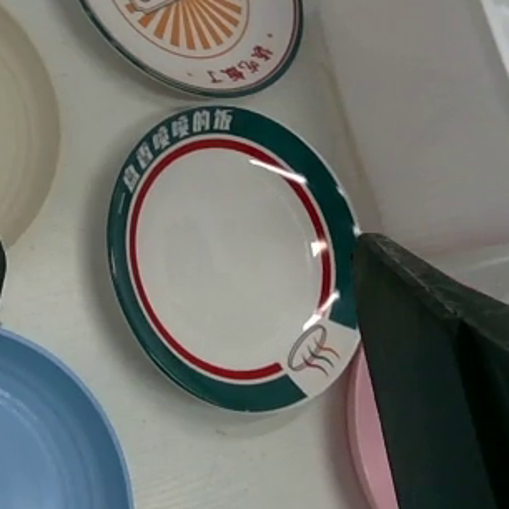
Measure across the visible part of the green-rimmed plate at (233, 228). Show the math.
Real size ≈ 19.3 cm
Edge pixels: (233, 108), (233, 408)
Size in the image = 408 − 108 = 300 px
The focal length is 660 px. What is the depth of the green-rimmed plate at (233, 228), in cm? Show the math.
Distance = focal length × real size ÷ size in the image = 660 × 19.3 ÷ 300 = 42.5 cm
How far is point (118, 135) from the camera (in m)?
0.417
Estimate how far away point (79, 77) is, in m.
0.416
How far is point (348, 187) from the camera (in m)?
0.502
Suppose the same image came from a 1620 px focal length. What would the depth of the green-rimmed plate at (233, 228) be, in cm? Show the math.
Distance = focal length × real size ÷ size in the image = 1620 × 19.3 ÷ 300 = 104.2 cm
